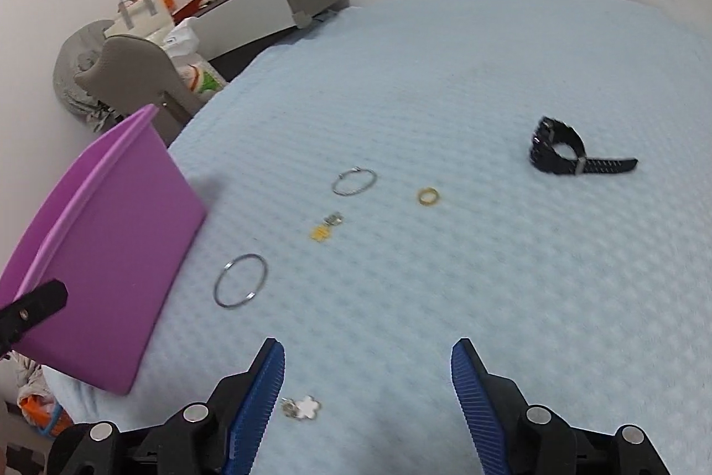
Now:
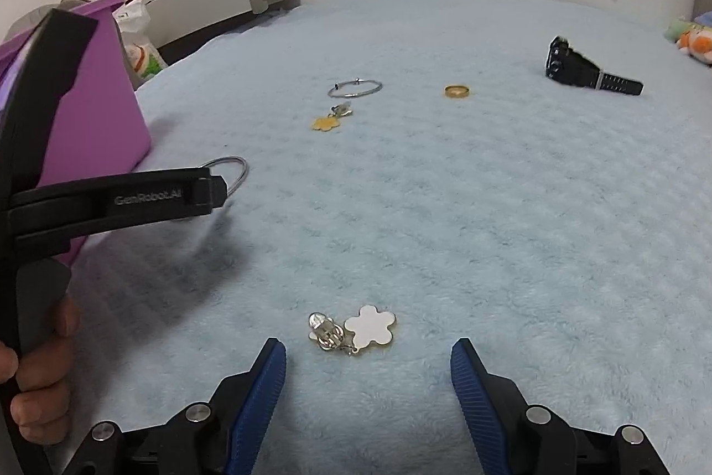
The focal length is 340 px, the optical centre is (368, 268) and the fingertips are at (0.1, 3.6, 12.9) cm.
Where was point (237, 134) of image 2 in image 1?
[263, 226]
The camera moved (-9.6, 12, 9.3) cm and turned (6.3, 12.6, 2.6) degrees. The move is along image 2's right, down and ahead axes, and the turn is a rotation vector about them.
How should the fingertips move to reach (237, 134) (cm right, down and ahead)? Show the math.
Match in image 1: (263, 226)
Lens distortion: too large to triangulate
Estimated depth ≈ 27.0 cm
Right of the camera ≈ -11.6 cm
Down from the camera ≈ -11.9 cm
Offset = (right, down, depth) - fingertips = (-11.6, -11.9, 27.0) - (0.1, 3.6, 12.9) = (-11.7, -15.5, 14.1) cm
Is that point where the fingertips would close? no
